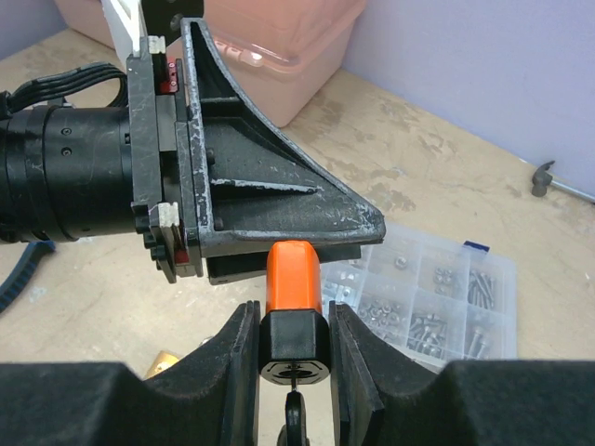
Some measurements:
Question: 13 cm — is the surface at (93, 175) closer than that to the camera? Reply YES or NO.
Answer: NO

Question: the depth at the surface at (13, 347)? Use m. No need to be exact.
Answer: About 0.37 m from the camera.

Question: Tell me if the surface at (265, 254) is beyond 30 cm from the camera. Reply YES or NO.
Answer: NO

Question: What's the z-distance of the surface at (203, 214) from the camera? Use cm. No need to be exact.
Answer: Close to 14 cm.

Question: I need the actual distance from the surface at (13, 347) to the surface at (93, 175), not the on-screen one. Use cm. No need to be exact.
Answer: It's about 31 cm.

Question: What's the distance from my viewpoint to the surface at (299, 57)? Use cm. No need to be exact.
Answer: Maybe 46 cm.

